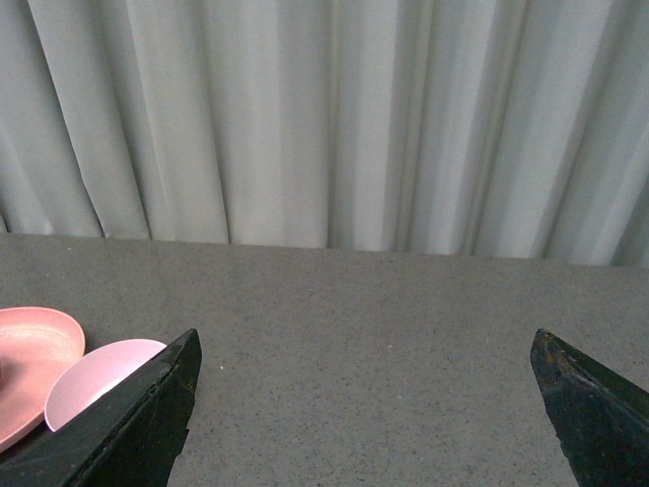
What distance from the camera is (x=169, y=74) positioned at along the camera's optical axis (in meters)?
0.562

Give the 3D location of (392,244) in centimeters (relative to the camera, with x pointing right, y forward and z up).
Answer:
(12.1, 72.3, 0.8)

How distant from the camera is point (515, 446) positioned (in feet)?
1.257

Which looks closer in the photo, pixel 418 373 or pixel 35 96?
pixel 418 373

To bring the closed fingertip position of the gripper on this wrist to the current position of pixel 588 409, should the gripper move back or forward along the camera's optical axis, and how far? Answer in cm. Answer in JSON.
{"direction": "back", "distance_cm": 2.0}

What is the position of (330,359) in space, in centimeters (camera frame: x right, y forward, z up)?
(0.6, 47.9, -13.2)

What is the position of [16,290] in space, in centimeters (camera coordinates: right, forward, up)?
(-46.3, 60.0, -6.3)

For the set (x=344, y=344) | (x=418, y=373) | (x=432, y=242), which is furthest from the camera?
(x=432, y=242)

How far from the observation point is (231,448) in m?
0.383

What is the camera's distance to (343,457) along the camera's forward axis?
375 millimetres

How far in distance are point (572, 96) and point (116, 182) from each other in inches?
27.76

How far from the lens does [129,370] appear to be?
0.437 m

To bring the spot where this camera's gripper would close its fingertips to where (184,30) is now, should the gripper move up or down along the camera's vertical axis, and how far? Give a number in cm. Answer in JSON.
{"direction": "up", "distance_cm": 31.6}

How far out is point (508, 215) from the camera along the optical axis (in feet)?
2.253

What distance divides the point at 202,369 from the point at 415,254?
39.4 cm

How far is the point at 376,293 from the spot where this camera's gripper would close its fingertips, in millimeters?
498

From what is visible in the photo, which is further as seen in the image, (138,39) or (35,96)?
(35,96)

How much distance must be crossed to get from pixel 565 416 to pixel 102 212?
75.4cm

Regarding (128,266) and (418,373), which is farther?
(128,266)

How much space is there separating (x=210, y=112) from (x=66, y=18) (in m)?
0.210

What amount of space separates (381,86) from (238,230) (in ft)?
1.116

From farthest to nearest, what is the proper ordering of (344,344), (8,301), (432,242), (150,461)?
(432,242), (8,301), (344,344), (150,461)

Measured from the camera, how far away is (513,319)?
0.545m

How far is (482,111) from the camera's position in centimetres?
59.3

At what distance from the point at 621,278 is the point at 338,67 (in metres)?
0.548

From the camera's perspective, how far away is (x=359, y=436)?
15.48 inches

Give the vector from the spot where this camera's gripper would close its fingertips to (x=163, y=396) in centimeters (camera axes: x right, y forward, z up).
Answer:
(-4.0, -2.1, -0.7)
